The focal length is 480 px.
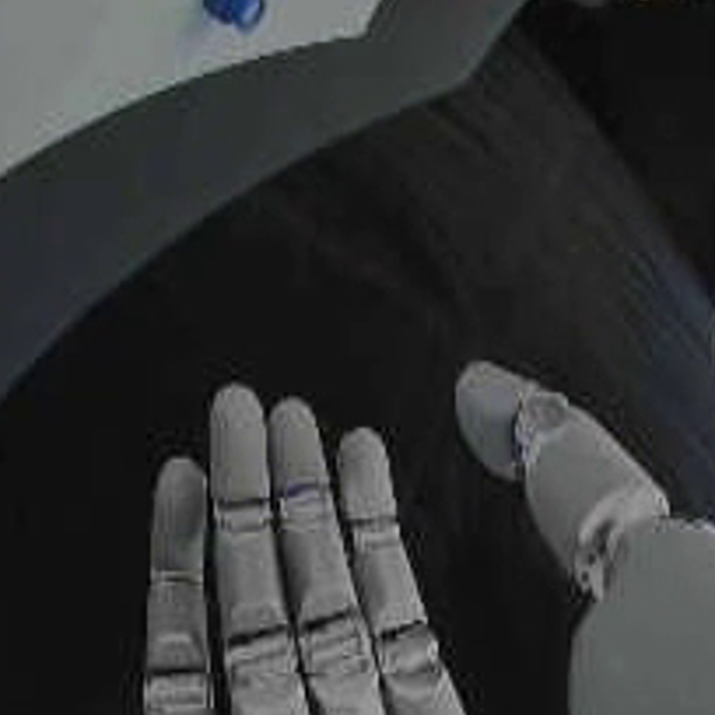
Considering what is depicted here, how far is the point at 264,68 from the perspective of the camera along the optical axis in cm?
29.6

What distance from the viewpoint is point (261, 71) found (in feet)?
0.970

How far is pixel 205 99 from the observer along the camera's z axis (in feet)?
0.882

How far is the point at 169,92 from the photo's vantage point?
9.37 inches

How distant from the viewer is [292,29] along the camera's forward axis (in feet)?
0.924

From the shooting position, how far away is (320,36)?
1.035 feet
